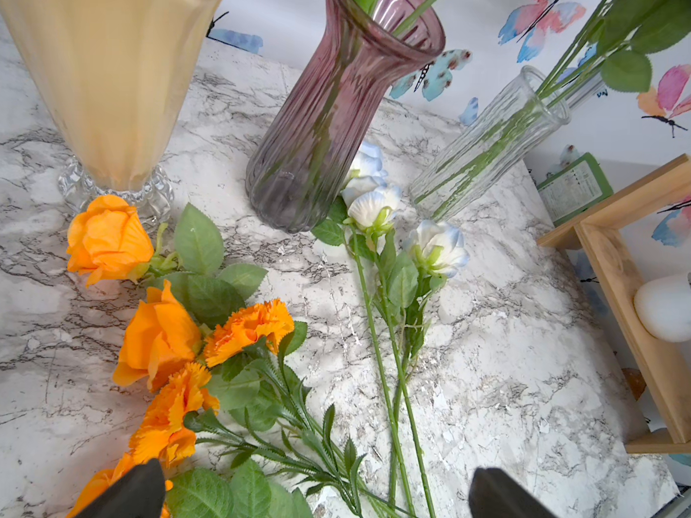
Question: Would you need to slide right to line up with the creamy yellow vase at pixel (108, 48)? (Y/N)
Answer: N.

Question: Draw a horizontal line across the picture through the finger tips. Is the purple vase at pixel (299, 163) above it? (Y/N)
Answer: Y.

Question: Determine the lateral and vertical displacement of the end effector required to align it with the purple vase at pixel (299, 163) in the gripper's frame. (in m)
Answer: Left 0.015 meters, up 0.050 meters.

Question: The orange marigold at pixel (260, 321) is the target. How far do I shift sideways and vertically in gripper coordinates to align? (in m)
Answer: Left 0.042 meters, down 0.043 meters.

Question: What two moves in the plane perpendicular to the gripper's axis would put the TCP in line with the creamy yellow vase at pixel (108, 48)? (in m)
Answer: Left 0.101 meters, up 0.115 meters.

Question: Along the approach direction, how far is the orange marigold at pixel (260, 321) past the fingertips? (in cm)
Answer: 15.2 centimeters.

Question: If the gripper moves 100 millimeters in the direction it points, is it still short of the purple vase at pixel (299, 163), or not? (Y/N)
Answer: Y.

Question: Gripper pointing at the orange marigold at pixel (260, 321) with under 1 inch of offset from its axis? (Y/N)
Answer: N.

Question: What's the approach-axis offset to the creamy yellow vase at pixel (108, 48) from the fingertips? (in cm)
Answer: 13.2 centimeters.

